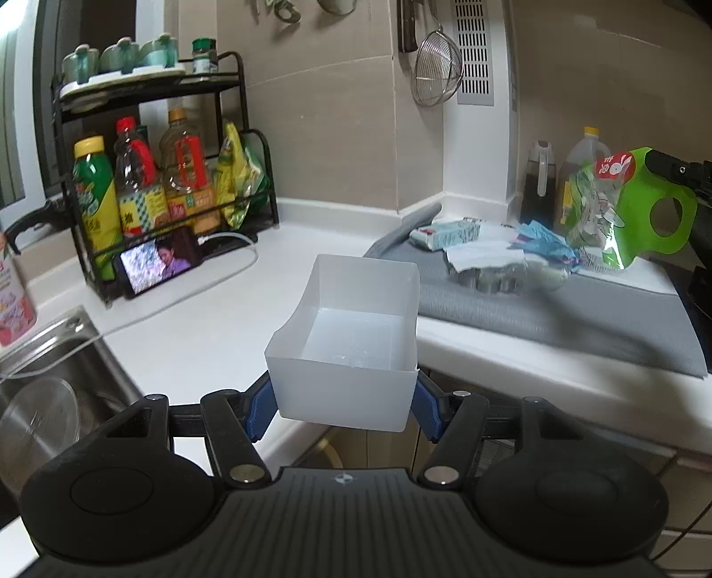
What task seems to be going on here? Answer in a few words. Handling a white open container
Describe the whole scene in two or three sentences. This is a kitchen with a white counter that bends around a corner, with a metal sink on the left and a black rack of bottles and jars behind it. A phone plugged into a white cable leans against the rack, and a grey mat on the right holds a small carton, white and blue crumpled items and a clear tray. In front, a black gripper with blue tips holds an empty white box, and a second gripper at the right edge holds a green-handled package.
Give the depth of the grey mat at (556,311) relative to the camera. 34.4 centimeters, roughly.
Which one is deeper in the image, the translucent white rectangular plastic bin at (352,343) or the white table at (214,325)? It would be the white table.
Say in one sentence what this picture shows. A gripper holds an open white box in front of a kitchen counter with bottles, a phone and a grey mat on it.
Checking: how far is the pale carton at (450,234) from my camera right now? Its depth is about 52.7 centimeters.
